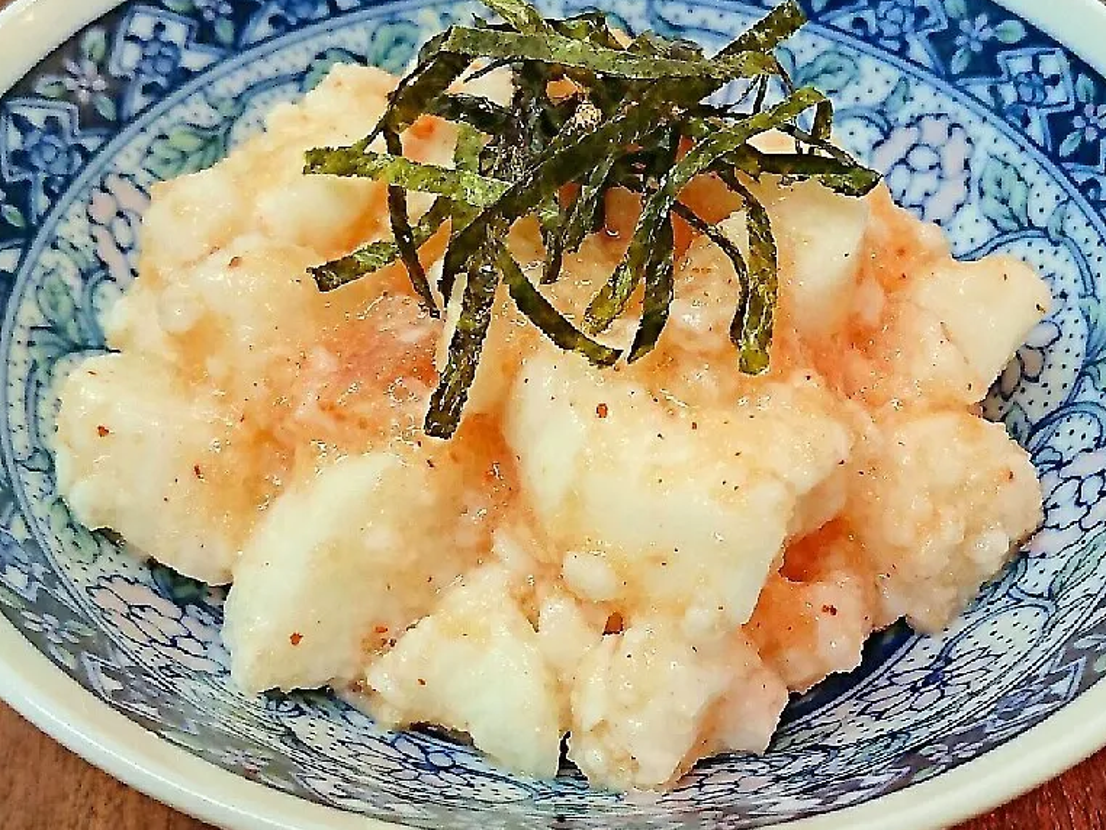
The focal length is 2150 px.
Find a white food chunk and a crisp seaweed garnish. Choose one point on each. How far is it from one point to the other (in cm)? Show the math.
White food chunk: at (668, 481), depth ≈ 18.9 cm
Crisp seaweed garnish: at (575, 169), depth ≈ 20.5 cm
Difference in the image plane ≈ 3.0 cm
Depth difference = 20.5 - 18.9 = 1.6 cm
Distance = √(difference in the image plane² + depth difference²) = √(3.0² + 1.6²) = 3.4 cm
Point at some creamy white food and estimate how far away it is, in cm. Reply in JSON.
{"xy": [550, 459], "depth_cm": 19.4}
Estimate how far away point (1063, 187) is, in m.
0.24
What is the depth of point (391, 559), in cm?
19.9
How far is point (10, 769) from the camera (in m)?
0.22
